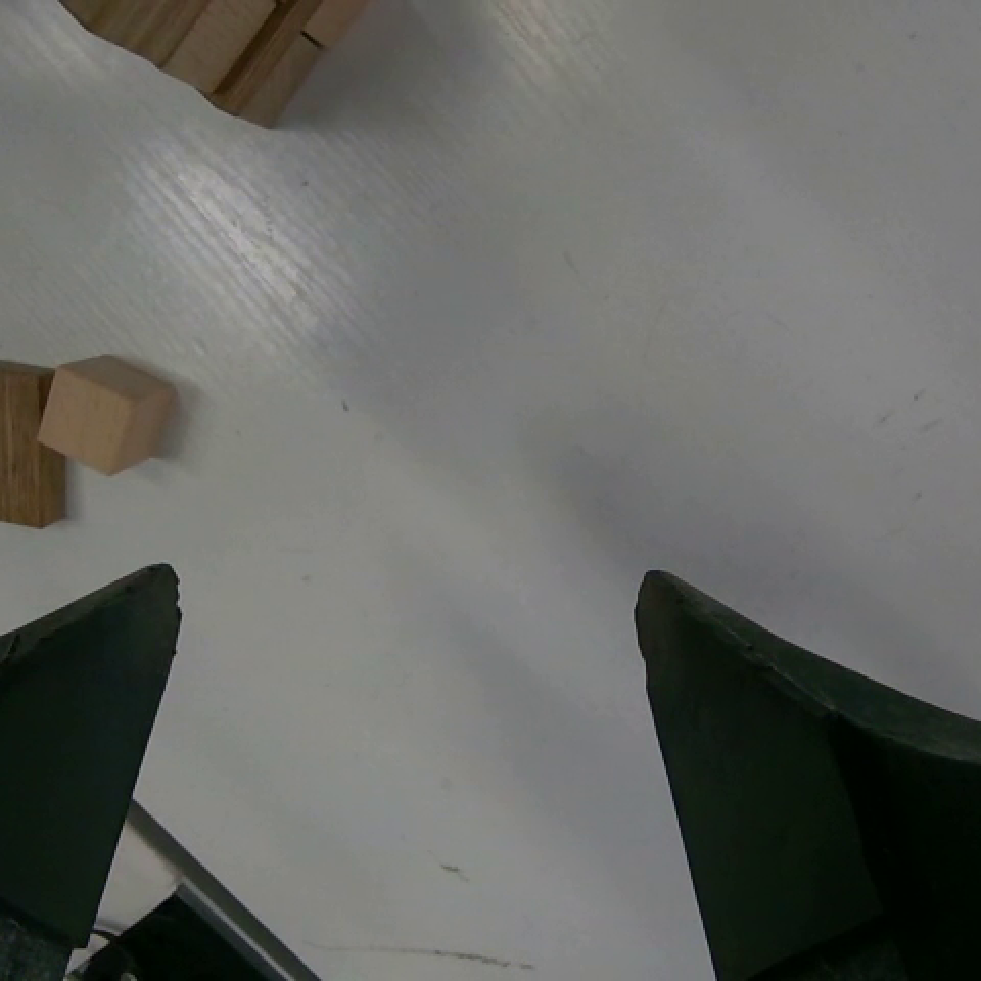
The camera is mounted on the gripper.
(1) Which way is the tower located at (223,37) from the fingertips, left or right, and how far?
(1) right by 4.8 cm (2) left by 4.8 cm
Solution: 2
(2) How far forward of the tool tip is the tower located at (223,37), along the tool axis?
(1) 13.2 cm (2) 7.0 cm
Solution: 1
